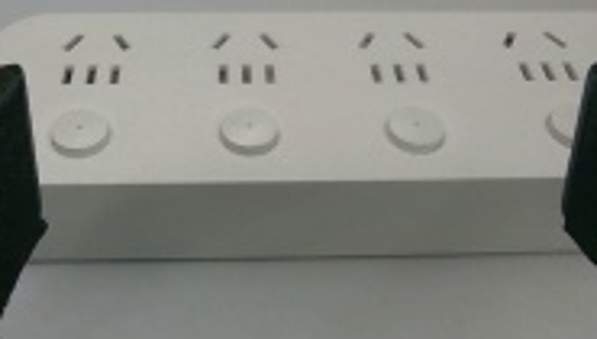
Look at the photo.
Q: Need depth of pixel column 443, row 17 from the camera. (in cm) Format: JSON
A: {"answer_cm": 21.5}
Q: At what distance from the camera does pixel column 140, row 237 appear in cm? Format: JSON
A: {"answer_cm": 17.8}
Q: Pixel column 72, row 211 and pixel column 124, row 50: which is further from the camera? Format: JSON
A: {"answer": "pixel column 124, row 50"}
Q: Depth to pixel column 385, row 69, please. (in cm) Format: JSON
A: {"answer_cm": 19.7}
